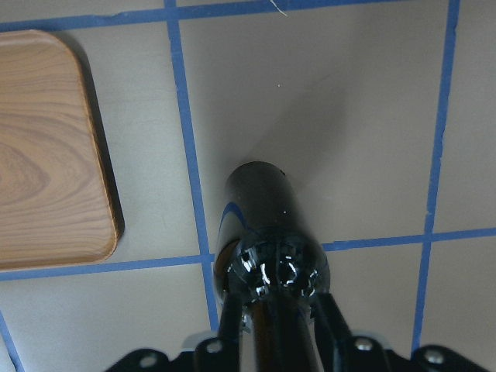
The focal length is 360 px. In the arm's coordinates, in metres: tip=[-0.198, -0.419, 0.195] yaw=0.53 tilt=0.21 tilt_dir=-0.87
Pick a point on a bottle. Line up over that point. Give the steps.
Bottle: at (259, 201)
Spot straight below the gripper: (270, 270)
Gap right in the picture ≈ -0.002 m
Gap up in the picture ≈ 0.015 m
Picture right, in the arm's axes = (cos(yaw), sin(yaw)) = (cos(0.53), sin(0.53)) = (0.863, 0.506)
Picture up, in the arm's axes = (-sin(yaw), cos(yaw)) = (-0.506, 0.863)
Move = gap right * picture right + gap up * picture up = -0.002 * (0.863, 0.506) + 0.015 * (-0.506, 0.863) = (-0.009, 0.012) m
Goal = tip + move = (-0.198, -0.419) + (-0.009, 0.012) = (-0.207, -0.407) m
Length of the move = sqrt((-0.009)^2 + 0.012^2) = 0.015 m
Lined up to begin with (within 0.02 m)? 0.015 < 0.02, so yes
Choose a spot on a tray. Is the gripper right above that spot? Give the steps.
Tray: at (47, 154)
Spot straight below the gripper: (270, 270)
Gap right in the picture ≈ -0.197 m
Gap up in the picture ≈ 0.033 m
Picture right, in the arm's axes = (cos(yaw), sin(yaw)) = (cos(0.53), sin(0.53)) = (0.863, 0.506)
Picture up, in the arm's axes = (-sin(yaw), cos(yaw)) = (-0.506, 0.863)
Move = gap right * picture right + gap up * picture up = -0.197 * (0.863, 0.506) + 0.033 * (-0.506, 0.863) = (-0.187, -0.071) m
Goal = tip + move = (-0.198, -0.419) + (-0.187, -0.071) = (-0.385, -0.490) m
Length of the move = sqrt((-0.187)^2 + (-0.071)^2) = 0.200 m
Lined up (within 0.02 m)? 0.200 >= 0.02, so no
